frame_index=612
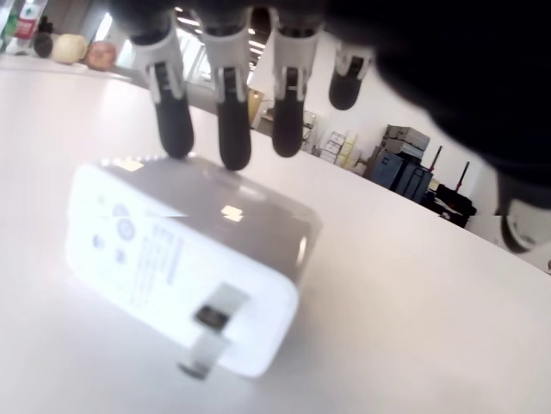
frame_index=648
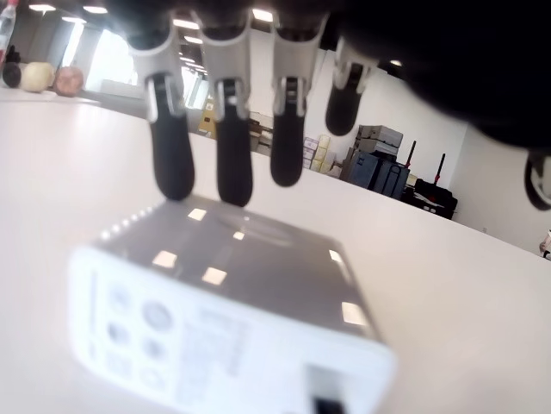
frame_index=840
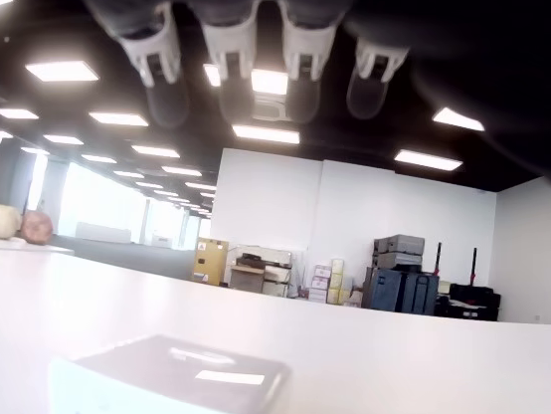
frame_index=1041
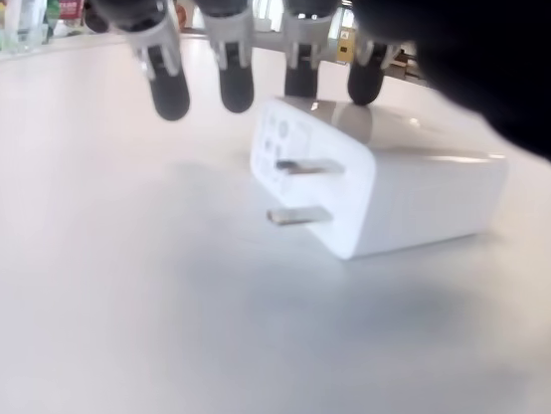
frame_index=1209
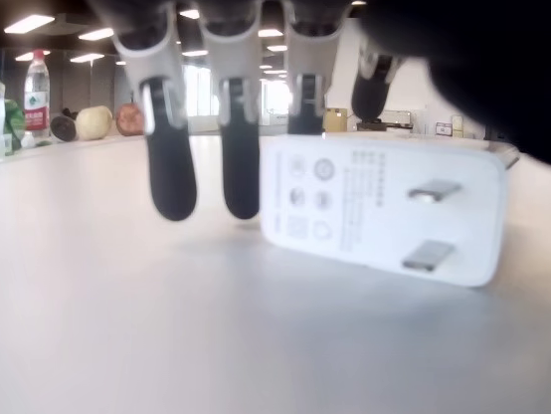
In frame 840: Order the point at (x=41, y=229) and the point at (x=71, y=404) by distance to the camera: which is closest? the point at (x=71, y=404)
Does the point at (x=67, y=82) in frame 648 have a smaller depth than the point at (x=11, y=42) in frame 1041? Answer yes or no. no
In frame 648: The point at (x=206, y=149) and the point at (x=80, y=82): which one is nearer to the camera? the point at (x=206, y=149)
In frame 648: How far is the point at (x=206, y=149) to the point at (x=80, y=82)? 41.1 centimeters
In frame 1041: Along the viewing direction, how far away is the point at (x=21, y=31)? 40.1 centimeters
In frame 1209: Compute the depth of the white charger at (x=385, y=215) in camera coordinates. 9.8 centimeters
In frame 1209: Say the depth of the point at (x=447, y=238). 8.9 centimeters
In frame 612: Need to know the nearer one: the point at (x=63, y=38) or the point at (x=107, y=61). the point at (x=63, y=38)
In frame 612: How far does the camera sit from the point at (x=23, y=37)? 56.6 centimeters
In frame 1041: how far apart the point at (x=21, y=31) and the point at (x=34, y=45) 3.4 centimeters
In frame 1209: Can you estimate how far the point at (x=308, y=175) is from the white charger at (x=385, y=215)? 2.3 centimeters
